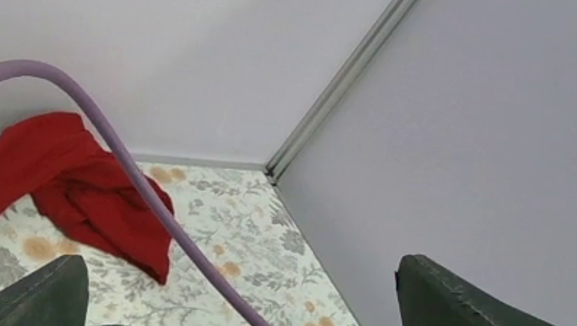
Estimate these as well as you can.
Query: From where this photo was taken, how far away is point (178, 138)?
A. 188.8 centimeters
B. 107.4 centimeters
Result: B
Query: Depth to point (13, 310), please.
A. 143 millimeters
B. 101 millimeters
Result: B
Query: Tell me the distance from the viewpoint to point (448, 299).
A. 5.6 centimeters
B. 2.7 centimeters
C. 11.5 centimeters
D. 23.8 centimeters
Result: C
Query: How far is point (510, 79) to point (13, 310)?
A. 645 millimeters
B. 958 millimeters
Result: B
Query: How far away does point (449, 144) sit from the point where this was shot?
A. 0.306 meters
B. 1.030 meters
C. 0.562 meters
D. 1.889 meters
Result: B
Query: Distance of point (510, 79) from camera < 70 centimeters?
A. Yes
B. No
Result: B
